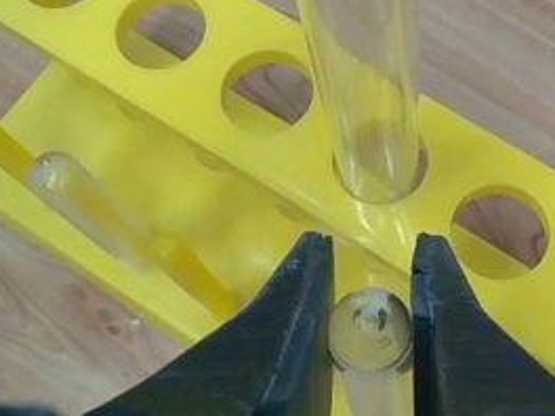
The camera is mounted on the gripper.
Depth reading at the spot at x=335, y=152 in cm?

19 cm from the camera.

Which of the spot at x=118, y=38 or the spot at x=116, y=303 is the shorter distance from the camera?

Looks like the spot at x=118, y=38.

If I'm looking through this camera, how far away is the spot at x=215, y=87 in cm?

22 cm from the camera.

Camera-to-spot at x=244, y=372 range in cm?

Maybe 9 cm.

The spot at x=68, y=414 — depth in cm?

That's 29 cm.

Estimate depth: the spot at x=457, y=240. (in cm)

It's about 20 cm away.

